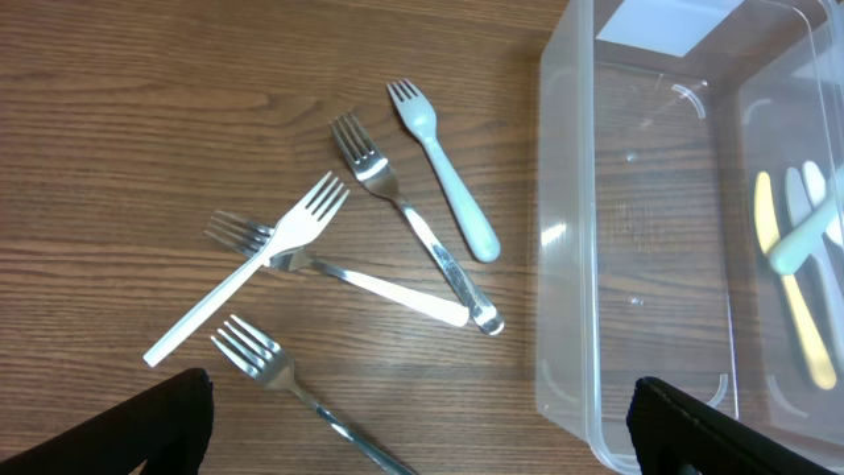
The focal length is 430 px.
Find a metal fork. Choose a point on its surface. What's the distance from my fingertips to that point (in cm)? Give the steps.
Where the fingertips would meet: pixel (419, 390), depth: about 9.5 cm
Metal fork: pixel (371, 166), depth: about 31.5 cm
Forward = object depth - fingertip depth = 31.5 - 9.5 = 22.0 cm
Right of the fingertips: about -3.7 cm
Down from the fingertips: about -8.6 cm
Straight-line distance = sqrt(forward^2 + right^2 + down^2) = sqrt(22.0^2 + (-3.7)^2 + (-8.6)^2) = 23.9 cm
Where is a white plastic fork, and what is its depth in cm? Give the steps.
Position in the image: (306, 219)
Edge pixels: (165, 357), (341, 186)
Apparent size = sqrt((341 - 165)^2 + (357 - 186)^2) = 245 px
Actual size: about 16.1 cm
Depth = focal length * actual size / apparent size = 430 * 16.1 / 245 = 28.3 cm
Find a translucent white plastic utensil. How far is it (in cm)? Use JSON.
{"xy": [813, 177], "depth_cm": 31.9}
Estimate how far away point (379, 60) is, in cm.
34.5
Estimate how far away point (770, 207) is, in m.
0.362
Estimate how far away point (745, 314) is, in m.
0.340
